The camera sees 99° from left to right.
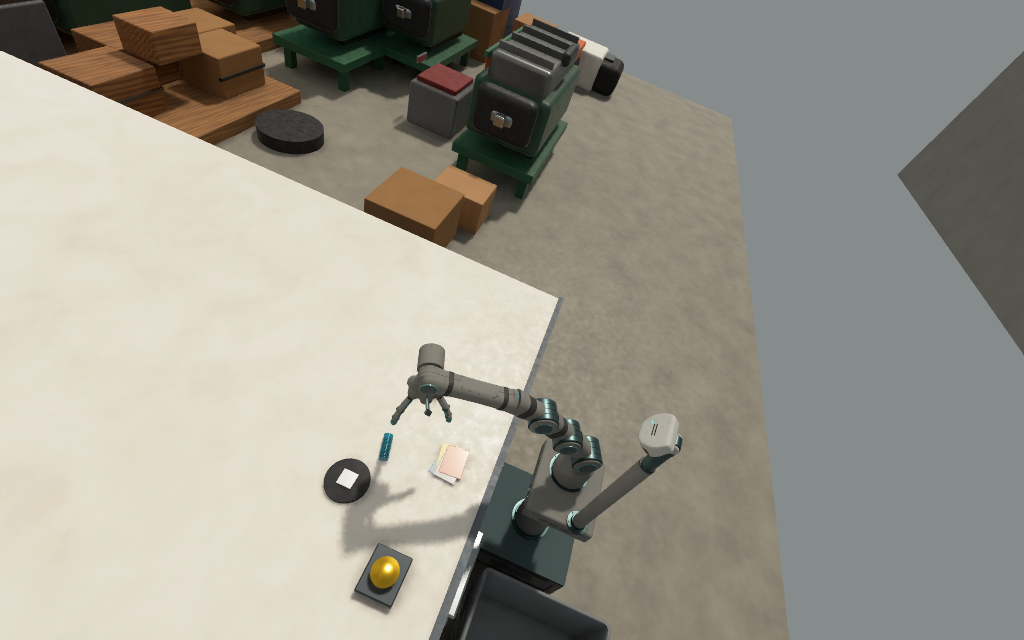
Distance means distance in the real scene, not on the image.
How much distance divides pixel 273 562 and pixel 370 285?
1260 mm

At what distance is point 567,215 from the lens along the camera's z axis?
4827 millimetres

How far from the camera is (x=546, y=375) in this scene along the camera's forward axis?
3311 millimetres

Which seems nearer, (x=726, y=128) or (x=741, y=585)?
(x=741, y=585)

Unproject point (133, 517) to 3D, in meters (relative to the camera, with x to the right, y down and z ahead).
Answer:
(-1.170, 0.611, 1.361)

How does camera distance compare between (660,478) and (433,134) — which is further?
(433,134)

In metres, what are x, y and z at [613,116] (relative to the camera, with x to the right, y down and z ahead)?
(1.639, -3.287, 7.108)

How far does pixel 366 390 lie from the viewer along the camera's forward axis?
6.060ft

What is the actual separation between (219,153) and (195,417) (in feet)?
5.681

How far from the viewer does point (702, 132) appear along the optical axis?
776.7 cm

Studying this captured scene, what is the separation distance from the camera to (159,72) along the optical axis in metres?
4.040

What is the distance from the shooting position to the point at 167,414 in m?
1.578

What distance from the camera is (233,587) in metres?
1.317

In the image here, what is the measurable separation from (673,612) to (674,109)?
823.1cm

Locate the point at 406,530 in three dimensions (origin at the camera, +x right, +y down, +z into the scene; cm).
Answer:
(-37.0, 73.8, 154.4)

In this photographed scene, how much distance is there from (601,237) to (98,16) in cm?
521.9

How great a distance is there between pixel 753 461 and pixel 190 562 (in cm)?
344.0

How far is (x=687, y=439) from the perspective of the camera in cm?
328.0

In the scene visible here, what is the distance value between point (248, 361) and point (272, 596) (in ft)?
2.892

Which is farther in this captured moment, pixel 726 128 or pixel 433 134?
pixel 726 128

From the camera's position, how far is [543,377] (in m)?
3.291

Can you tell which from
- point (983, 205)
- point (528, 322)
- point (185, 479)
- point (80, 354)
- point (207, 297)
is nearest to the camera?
point (185, 479)

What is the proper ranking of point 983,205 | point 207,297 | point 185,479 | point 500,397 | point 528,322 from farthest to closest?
1. point 983,205
2. point 528,322
3. point 207,297
4. point 185,479
5. point 500,397
